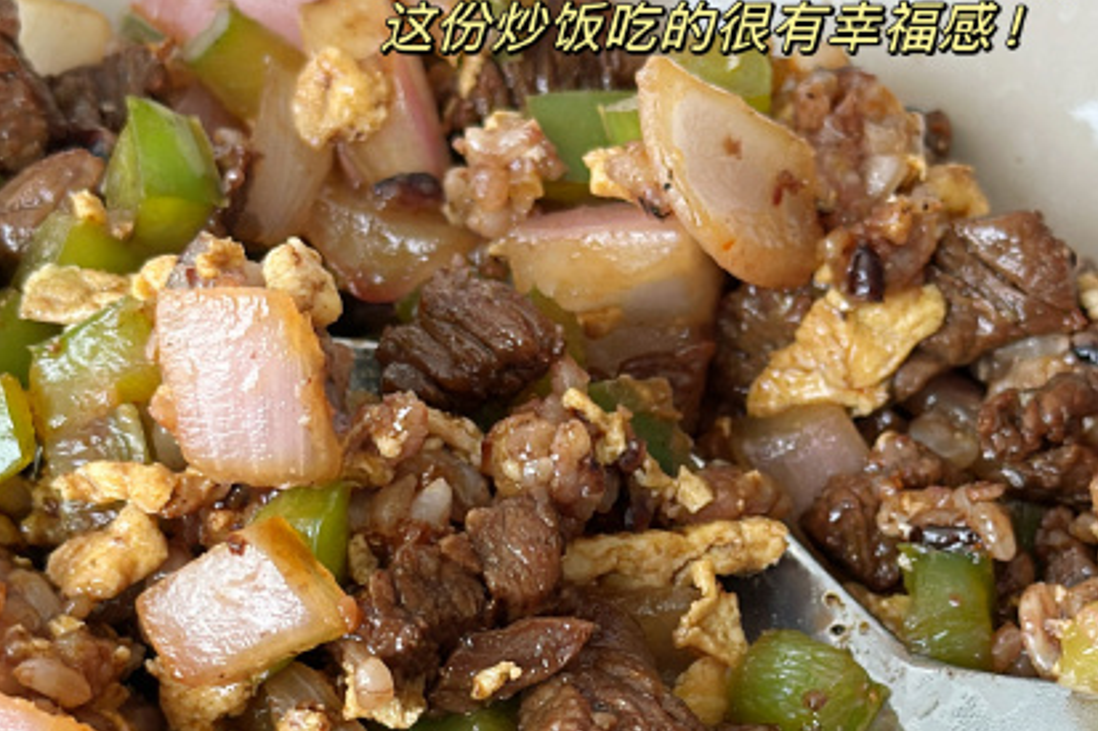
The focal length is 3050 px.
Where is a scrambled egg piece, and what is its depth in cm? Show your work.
Position in the image: (673, 554)
Edge pixels: (564, 564), (785, 540)
Span in the image = √((785 − 564)² + (564 − 540)²) = 222 px
True span ≈ 2.1 cm
Depth = focal length × true span ÷ span in the image = 3050 × 2.1 ÷ 222 = 28.9 cm
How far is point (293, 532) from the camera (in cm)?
26.6
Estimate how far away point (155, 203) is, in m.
0.29
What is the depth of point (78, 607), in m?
0.27
